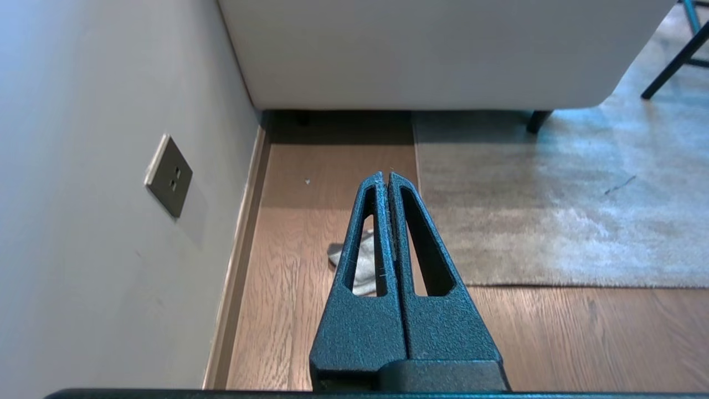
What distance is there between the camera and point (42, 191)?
301 millimetres

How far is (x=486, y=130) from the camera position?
1.009 metres

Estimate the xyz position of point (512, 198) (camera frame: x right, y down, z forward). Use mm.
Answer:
(388, -18, 888)

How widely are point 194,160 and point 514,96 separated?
2.278 ft

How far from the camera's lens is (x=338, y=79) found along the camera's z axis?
79.0 centimetres

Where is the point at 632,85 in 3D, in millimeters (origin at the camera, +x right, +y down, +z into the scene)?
(859, -373, 1108)

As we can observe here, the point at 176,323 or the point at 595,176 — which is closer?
the point at 176,323

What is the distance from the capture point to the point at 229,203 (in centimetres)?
73.3

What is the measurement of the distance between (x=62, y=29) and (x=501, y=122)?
0.982 metres

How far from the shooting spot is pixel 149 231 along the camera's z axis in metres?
0.457

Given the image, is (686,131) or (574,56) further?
(686,131)

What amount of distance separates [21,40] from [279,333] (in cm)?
60.4

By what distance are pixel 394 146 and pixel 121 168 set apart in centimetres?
70.8

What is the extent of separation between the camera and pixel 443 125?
3.349 ft

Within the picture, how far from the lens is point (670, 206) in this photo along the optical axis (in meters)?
0.871

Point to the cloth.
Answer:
(363, 265)

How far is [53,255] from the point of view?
0.312 metres
